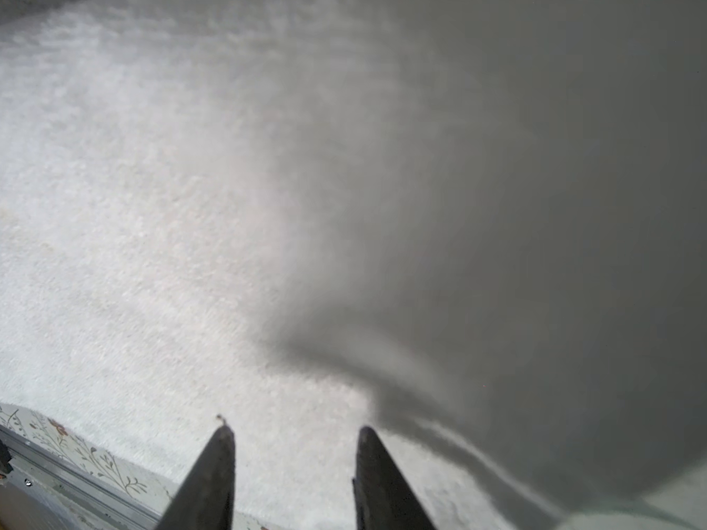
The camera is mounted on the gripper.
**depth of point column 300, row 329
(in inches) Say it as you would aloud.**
Four inches

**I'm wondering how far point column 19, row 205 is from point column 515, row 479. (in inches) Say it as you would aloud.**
Eight inches

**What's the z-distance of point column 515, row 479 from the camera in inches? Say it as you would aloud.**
Five inches

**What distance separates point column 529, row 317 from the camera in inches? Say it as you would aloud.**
Four inches

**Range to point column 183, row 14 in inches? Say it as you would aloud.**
Three inches

